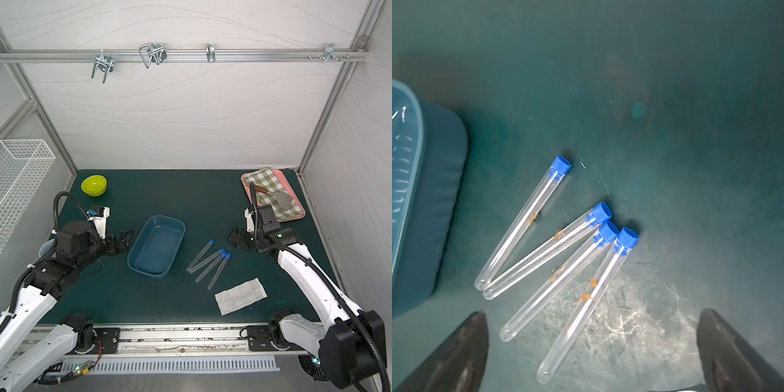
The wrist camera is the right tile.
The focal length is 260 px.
fingertips to the tubes near (558, 278) along approach axis	0.12m
the tubes near (558, 278) lateral side	left
